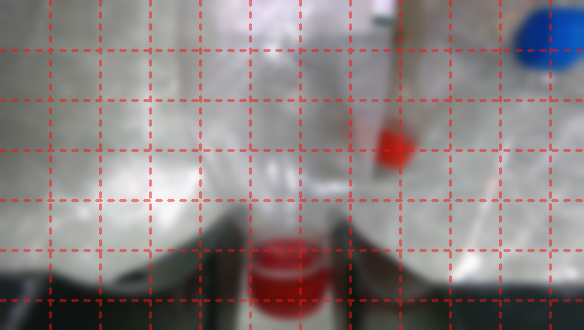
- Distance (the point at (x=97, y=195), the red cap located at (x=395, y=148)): 7 inches
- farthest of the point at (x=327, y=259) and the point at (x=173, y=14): The point at (x=173, y=14)
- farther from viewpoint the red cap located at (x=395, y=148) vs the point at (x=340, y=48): The red cap located at (x=395, y=148)
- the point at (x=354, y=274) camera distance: 3 inches
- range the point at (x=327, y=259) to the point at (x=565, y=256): 8 inches
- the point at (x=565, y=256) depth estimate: 9 inches
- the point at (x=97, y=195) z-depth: 8 inches
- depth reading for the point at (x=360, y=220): 9 inches
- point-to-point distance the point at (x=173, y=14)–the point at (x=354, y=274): 6 inches
